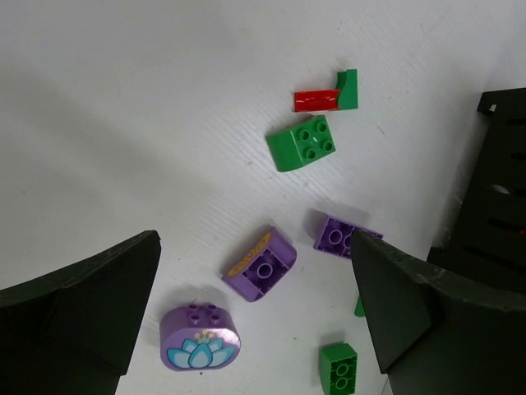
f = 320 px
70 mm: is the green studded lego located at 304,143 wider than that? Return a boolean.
false
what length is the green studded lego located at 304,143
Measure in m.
Maybe 0.050 m.
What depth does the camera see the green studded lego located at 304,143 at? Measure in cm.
Roughly 25.5 cm from the viewpoint.
